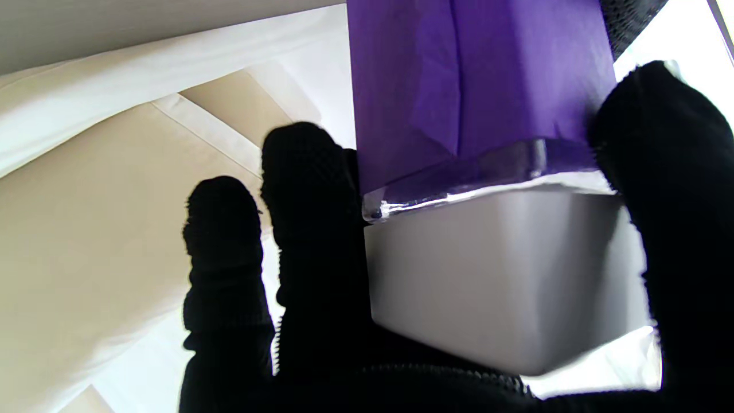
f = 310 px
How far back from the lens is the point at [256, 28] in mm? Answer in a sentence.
I'd say 468 mm.

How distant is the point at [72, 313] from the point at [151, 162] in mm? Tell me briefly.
Roughly 166 mm in a straight line.

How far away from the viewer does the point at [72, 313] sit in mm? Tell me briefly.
286 mm, roughly.

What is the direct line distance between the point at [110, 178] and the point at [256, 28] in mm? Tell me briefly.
~292 mm

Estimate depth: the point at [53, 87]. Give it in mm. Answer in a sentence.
The depth is 318 mm.

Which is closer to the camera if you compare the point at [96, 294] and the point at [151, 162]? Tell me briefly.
Going with the point at [96, 294].

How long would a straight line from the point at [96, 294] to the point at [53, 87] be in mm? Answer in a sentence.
They're about 218 mm apart.

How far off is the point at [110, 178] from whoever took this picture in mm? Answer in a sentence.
I'd say 331 mm.

